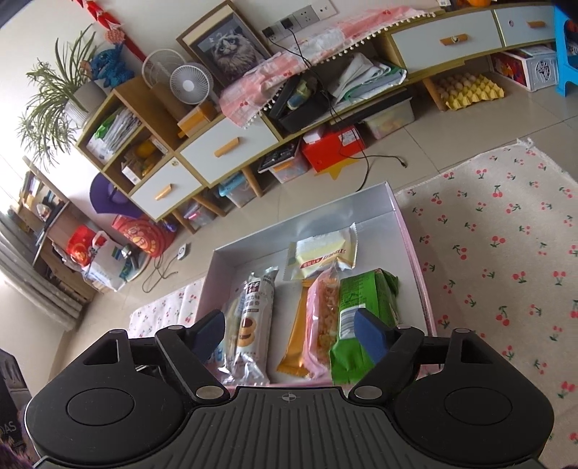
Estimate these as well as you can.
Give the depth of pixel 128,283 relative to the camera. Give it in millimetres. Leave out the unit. 1602
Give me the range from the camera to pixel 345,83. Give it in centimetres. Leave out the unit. 81.6
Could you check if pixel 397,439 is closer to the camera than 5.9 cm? Yes
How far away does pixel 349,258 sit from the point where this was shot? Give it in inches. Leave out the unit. 11.0
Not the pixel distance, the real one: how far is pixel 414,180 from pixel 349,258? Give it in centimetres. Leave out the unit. 61.5
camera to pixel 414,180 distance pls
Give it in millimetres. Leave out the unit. 752
